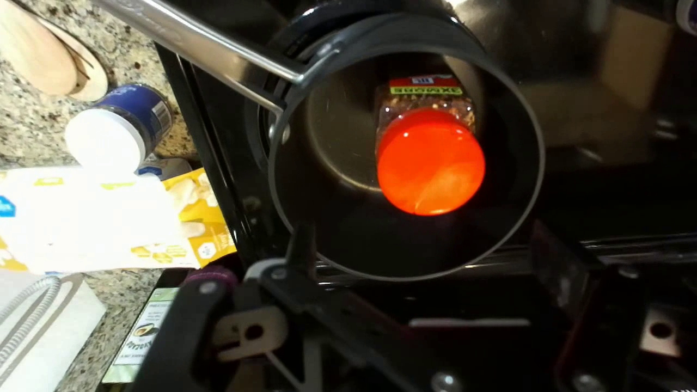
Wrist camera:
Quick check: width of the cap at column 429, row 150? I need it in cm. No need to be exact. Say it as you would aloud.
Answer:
five centimetres
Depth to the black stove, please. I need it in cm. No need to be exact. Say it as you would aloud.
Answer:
thirty-four centimetres
